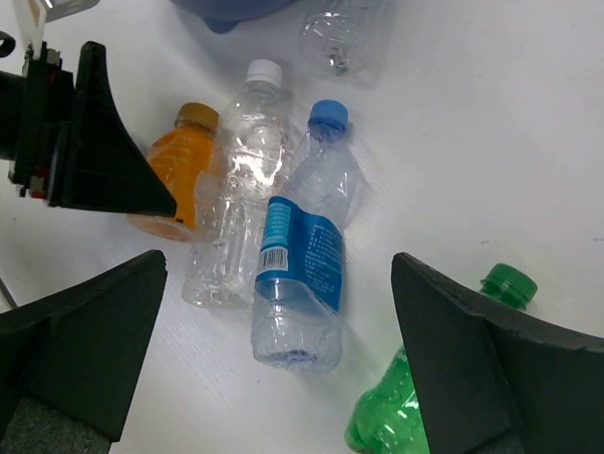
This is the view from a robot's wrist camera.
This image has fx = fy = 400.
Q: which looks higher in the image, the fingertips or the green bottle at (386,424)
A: The fingertips.
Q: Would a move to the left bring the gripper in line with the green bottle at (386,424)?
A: No.
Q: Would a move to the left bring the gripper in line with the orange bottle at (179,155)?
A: Yes.
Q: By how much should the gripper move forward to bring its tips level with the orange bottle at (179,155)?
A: Approx. 16.2 centimetres.
